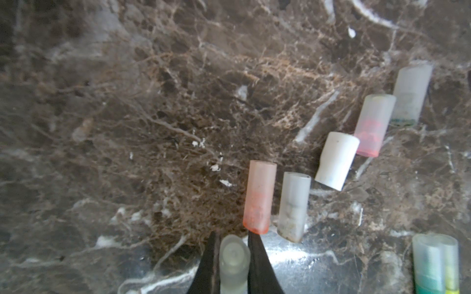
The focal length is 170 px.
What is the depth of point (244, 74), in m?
0.095
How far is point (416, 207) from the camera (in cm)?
13.1
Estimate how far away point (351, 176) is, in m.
0.116
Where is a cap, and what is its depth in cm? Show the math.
Pixel: (234, 262)
Opposite edges: (219, 264), (249, 264)
Size in the image = 249 - 219 = 30 px
True size ≈ 1.3 cm
Depth = focal length × true size / size in the image = 170 × 1.3 / 30 = 7.4 cm
